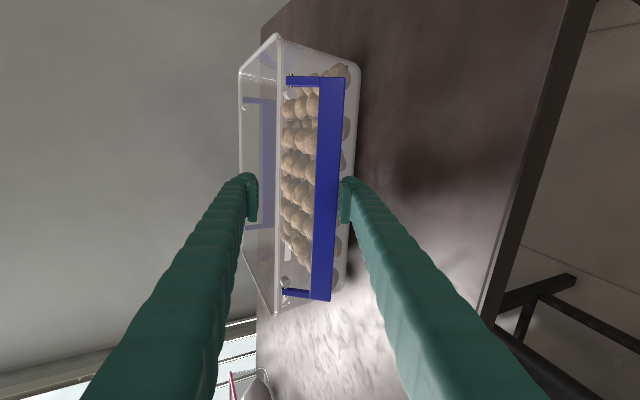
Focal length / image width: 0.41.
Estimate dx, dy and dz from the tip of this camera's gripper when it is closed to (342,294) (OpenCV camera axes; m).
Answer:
(0.057, 0.145, 0.116)

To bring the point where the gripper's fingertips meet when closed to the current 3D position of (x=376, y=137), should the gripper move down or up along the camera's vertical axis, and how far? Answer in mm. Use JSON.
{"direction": "up", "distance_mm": 69}

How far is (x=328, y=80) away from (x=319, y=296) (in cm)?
24.0

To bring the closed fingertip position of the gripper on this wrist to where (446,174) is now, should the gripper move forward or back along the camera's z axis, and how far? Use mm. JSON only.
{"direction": "back", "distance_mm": 63}

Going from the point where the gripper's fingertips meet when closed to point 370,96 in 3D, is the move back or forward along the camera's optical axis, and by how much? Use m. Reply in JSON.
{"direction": "forward", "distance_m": 0.026}

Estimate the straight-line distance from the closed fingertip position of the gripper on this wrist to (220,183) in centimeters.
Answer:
103.9

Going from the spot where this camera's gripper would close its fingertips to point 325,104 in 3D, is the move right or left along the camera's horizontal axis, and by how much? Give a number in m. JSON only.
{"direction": "right", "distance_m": 0.028}

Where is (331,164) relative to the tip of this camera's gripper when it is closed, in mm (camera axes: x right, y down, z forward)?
(35, -34, -9)

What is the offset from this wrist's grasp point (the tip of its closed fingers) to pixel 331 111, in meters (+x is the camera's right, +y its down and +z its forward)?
(0.034, -0.086, -0.021)

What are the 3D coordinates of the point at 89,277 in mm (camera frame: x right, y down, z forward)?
(-940, 316, 1135)

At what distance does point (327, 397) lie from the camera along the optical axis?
488mm

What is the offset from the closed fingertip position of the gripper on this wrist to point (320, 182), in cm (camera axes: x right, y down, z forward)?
(2.3, -1.6, -0.3)

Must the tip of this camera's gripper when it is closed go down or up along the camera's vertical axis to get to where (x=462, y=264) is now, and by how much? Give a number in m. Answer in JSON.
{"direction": "down", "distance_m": 0.057}

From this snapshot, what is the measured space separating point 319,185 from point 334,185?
0.016m

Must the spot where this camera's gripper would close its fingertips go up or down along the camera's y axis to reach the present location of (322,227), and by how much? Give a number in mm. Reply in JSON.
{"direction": "down", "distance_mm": 34}

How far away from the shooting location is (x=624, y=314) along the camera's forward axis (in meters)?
0.684

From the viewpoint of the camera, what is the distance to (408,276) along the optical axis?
110 millimetres

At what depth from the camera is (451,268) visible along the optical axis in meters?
0.241

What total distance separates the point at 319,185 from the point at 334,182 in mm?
17

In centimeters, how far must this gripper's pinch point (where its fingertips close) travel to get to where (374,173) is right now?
9.6
